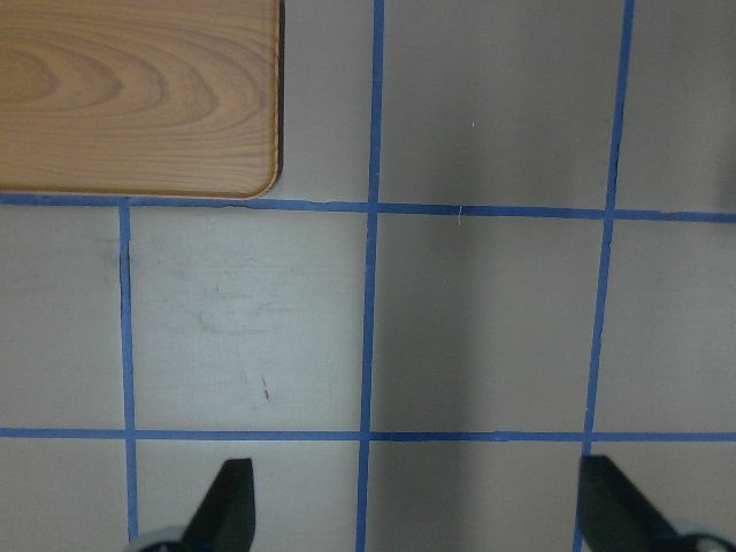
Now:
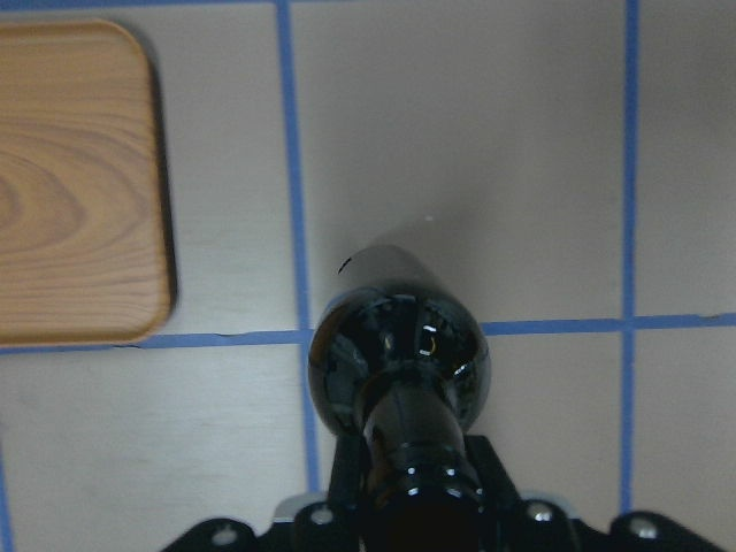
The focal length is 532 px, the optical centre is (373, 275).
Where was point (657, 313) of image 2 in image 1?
[630, 209]
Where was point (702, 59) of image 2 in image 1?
[674, 24]
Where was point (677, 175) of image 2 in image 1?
[651, 108]
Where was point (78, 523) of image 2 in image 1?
[189, 342]
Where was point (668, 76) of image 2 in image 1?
[650, 34]
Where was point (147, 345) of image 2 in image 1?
[255, 206]
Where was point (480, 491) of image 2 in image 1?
on the gripper
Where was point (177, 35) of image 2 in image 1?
out of view
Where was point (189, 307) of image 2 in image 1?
[288, 179]
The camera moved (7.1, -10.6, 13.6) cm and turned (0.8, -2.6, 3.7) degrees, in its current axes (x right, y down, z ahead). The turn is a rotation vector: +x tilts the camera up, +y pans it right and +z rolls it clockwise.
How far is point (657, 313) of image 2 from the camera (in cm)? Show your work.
In image 1: (630, 209)
Lens distortion: small
With the camera's turn undone = (630, 209) rotated by (-0.8, 2.6, -3.7) degrees = (655, 198)
Parallax in y = 198 − 313 = -115 px
Pixels from centre = 198 − 275 = -77 px
Depth = (focal length × move down − pixels from centre × move ahead) ÷ parallax = (532 × (-10.6) − (-77) × 13.6) ÷ (-115) = (-5639.2 − (-1047.2)) ÷ (-115) = -4592 ÷ (-115) = 39.9 cm
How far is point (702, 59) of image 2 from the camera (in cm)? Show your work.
In image 1: (674, 24)
Lens distortion: small
With the camera's turn undone = (674, 24) rotated by (-0.8, 2.6, -3.7) degrees = (687, 7)
Parallax in y = 7 − 59 = -52 px
Pixels from centre = 7 − 275 = -268 px
Depth = (focal length × move down − pixels from centre × move ahead) ÷ parallax = (532 × (-10.6) − (-268) × 13.6) ÷ (-52) = (-5639.2 − (-3644.8)) ÷ (-52) = -1994.4 ÷ (-52) = 38.4 cm
